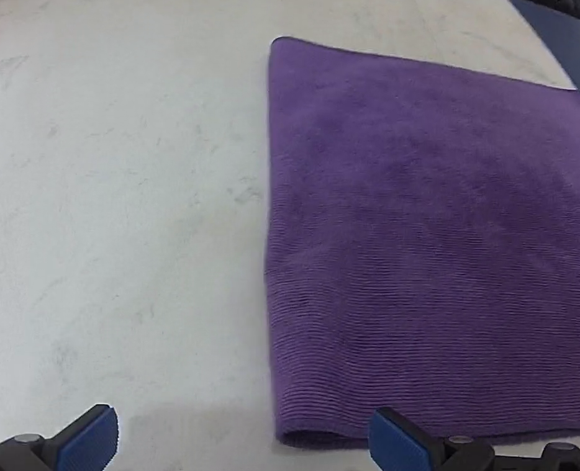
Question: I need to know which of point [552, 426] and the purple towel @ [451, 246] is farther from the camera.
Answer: the purple towel @ [451, 246]

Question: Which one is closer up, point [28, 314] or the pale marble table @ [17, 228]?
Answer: point [28, 314]

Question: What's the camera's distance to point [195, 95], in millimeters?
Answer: 342 mm

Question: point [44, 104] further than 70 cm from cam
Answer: no

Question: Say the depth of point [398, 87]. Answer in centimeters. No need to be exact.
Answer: 35 cm

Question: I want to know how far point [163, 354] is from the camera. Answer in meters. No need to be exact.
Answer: 0.21 m

